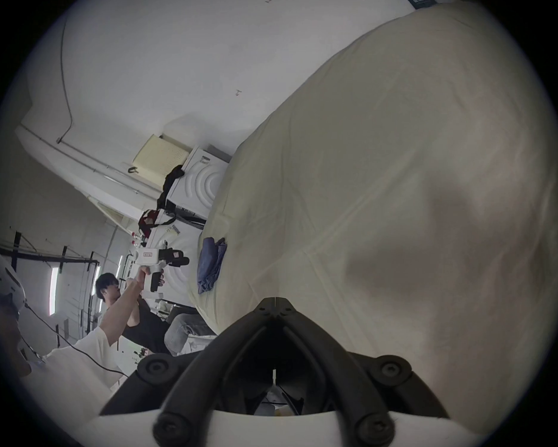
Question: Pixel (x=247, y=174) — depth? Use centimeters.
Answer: 63.1 centimeters.

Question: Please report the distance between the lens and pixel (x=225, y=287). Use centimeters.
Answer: 40.6 centimeters.

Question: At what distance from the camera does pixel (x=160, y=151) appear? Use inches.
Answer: 47.1 inches.

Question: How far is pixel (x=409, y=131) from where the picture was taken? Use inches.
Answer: 5.9 inches.

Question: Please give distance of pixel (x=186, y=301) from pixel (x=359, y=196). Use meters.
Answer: 1.180 meters.

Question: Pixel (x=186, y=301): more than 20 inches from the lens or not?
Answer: Yes.

